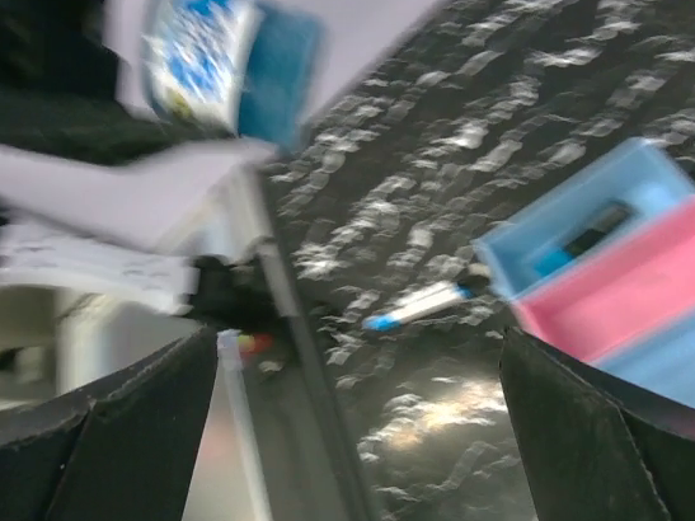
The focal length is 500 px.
pixel (x=502, y=31) depth (from camera) ... 639 millimeters
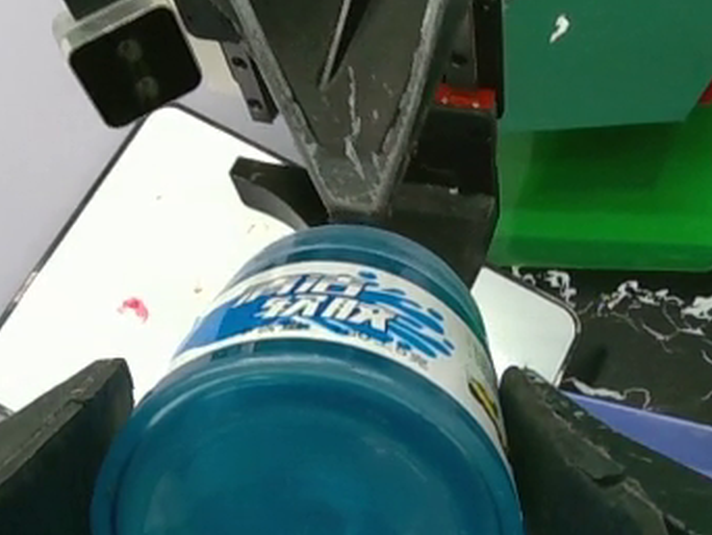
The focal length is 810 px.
pixel (x=344, y=446) depth (from camera) ... 109 millimeters
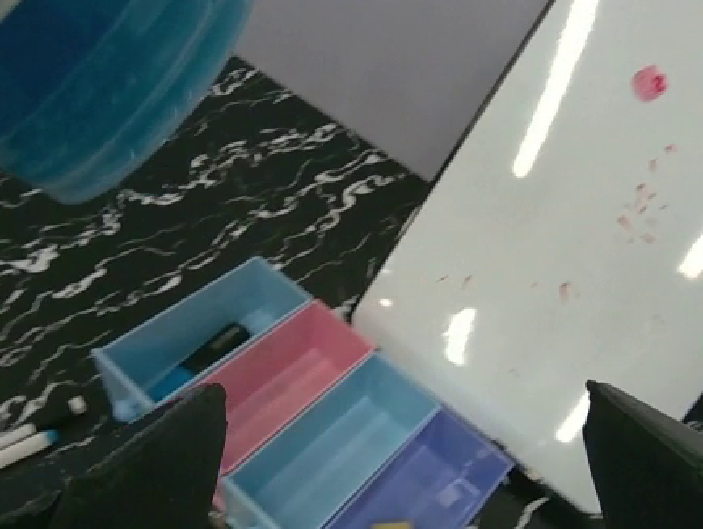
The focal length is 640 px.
pixel (x=682, y=26) depth (from camera) ... 511 millimeters
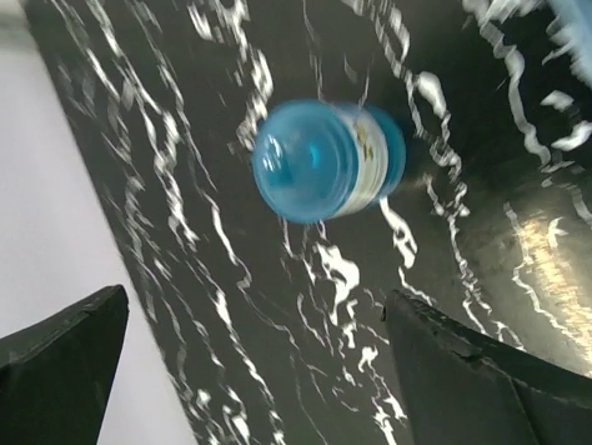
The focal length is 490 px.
pixel (x=125, y=380) depth (from camera) ... 473 millimeters
